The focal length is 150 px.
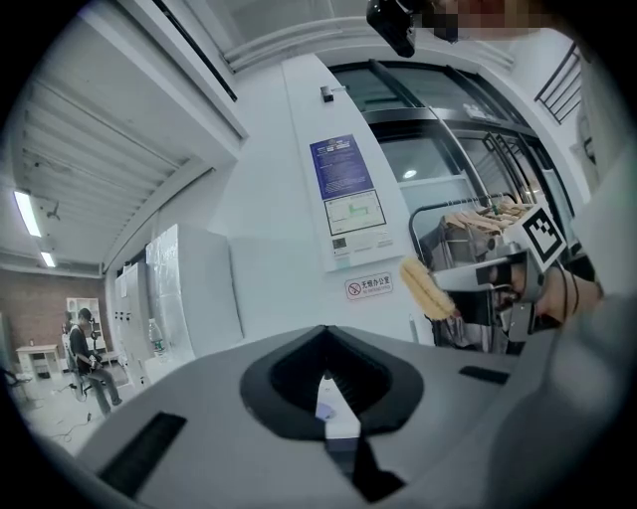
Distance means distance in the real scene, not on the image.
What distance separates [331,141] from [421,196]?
84.6 centimetres

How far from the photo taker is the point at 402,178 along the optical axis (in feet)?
3.844

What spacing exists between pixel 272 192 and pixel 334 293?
756mm

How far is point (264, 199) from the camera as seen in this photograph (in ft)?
3.083

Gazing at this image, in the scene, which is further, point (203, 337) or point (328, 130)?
point (328, 130)

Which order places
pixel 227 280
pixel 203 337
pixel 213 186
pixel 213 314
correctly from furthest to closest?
pixel 213 186 > pixel 227 280 > pixel 213 314 > pixel 203 337

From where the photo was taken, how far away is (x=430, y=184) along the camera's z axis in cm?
108.5

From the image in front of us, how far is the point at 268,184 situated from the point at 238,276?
2.149ft

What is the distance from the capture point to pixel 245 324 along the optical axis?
2.764ft

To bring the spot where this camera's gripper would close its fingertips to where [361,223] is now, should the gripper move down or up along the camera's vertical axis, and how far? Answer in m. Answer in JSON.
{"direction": "up", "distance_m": 0.213}

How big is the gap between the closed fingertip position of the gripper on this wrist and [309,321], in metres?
0.749

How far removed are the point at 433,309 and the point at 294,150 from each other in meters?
1.185

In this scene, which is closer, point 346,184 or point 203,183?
point 346,184

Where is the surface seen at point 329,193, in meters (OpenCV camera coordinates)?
(0.056, -0.345, 0.825)

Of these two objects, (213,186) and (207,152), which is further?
(213,186)

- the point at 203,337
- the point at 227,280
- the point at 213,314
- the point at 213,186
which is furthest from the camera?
the point at 213,186

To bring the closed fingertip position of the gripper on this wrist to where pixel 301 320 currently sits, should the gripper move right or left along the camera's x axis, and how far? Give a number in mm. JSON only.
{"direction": "left", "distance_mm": 114}

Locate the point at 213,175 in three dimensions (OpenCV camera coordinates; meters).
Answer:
(-0.968, -0.710, 1.106)

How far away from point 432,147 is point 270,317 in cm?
212.8

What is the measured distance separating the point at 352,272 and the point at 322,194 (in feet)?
1.560

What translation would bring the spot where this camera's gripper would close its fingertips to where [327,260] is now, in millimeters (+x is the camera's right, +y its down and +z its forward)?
(32, -14, 664)

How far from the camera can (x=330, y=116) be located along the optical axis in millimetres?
922

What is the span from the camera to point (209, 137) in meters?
0.756

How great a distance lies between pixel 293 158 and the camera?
3.093 ft

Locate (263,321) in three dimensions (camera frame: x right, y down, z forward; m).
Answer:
(-0.342, 0.412, 0.827)

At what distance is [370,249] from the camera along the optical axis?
0.738 m

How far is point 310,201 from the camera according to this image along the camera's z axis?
2.863 ft
